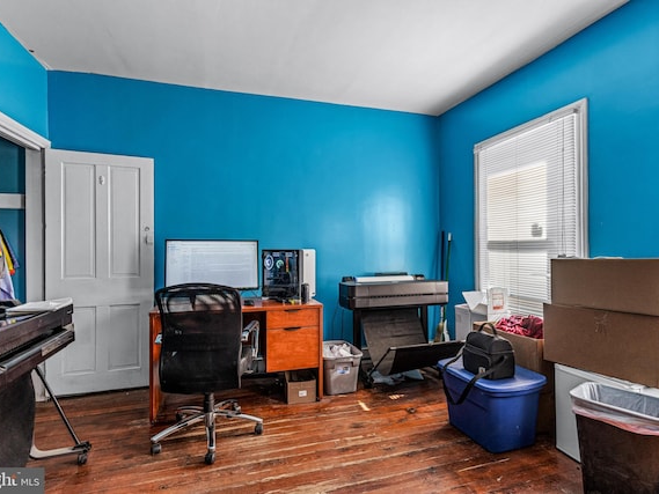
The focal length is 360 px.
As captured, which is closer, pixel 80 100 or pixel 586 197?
pixel 586 197

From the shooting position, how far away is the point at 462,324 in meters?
3.35

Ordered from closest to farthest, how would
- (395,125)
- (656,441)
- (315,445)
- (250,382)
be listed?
1. (656,441)
2. (315,445)
3. (250,382)
4. (395,125)

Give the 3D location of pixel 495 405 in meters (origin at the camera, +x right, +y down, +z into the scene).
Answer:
(0.97, 0.93, 2.10)

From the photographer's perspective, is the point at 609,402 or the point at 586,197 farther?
the point at 586,197

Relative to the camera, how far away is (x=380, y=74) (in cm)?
320

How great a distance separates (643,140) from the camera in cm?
219

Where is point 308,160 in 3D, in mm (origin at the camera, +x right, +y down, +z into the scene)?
(-215, -897, 3740)

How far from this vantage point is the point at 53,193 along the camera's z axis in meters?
3.00

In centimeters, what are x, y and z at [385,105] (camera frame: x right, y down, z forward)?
(60, -153, 392)

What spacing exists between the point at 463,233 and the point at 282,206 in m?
1.94

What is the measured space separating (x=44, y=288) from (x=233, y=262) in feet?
5.01

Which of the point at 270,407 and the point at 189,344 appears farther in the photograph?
the point at 270,407

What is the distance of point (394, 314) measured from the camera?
143 inches

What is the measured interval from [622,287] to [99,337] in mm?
3703

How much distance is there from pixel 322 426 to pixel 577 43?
327 cm

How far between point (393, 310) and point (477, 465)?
5.67 feet

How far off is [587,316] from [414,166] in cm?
256

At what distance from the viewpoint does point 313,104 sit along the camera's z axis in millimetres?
3760

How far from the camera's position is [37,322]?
1.76 m

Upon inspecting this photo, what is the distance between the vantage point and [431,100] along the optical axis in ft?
12.3

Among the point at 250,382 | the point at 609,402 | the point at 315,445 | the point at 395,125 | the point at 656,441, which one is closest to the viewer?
the point at 656,441

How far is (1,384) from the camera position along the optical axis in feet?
4.52
